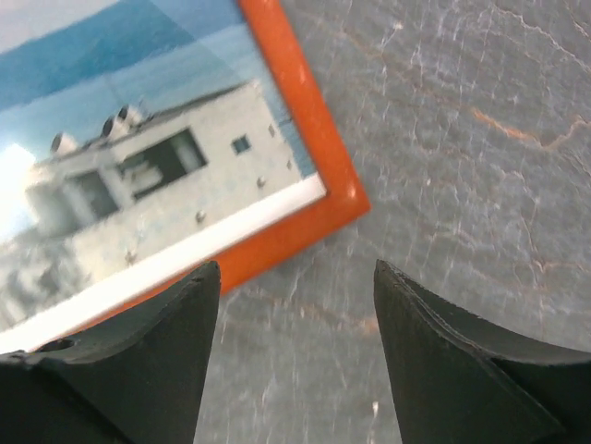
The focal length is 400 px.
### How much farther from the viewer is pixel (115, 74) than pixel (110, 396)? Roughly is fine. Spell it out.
Fourteen centimetres

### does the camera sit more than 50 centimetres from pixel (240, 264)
No

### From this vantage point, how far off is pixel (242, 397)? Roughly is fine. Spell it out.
Twenty-four centimetres

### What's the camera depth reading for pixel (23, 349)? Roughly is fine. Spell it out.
Twenty centimetres

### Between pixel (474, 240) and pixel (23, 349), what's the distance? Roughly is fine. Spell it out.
Twenty-eight centimetres

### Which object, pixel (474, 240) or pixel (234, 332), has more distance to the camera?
Pixel (474, 240)

